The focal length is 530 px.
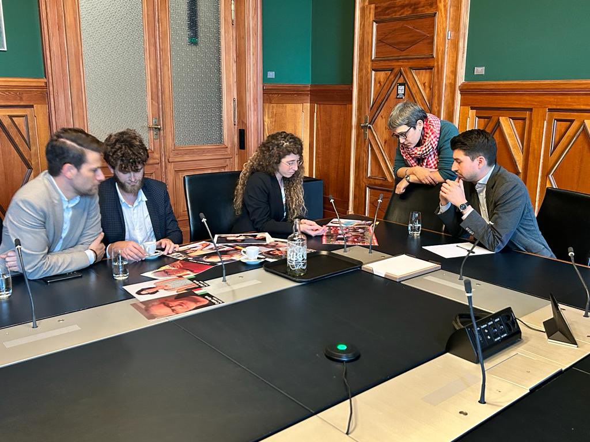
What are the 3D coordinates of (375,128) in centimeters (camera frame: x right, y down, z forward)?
(75, -87, 495)

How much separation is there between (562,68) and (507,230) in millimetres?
2046

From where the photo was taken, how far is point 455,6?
4172 mm

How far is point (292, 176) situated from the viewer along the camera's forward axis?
2871 millimetres

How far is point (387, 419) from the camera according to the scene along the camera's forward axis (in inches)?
41.9

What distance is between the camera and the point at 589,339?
1438 millimetres

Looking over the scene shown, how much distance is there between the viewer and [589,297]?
164cm

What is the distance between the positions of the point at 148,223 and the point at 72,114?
183 cm

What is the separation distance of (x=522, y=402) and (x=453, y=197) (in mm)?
1382

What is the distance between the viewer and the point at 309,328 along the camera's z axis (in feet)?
4.83

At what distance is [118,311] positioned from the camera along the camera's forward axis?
1.57 metres

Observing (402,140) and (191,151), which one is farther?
(191,151)

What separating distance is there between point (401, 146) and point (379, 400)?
2.50m

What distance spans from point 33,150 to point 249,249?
245 cm

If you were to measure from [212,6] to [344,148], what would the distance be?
1888 mm

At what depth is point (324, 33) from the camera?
5477mm

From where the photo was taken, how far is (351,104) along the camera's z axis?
5223 millimetres

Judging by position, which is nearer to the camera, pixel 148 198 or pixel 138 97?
pixel 148 198

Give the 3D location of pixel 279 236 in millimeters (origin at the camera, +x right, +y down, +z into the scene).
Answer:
(-75, 72, 2521)

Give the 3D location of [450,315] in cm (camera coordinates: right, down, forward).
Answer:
(46, 28, 158)

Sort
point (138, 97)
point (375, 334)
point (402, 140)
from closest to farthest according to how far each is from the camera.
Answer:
point (375, 334)
point (402, 140)
point (138, 97)

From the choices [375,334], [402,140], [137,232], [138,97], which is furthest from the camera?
[138,97]

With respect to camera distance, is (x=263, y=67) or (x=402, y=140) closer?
(x=402, y=140)
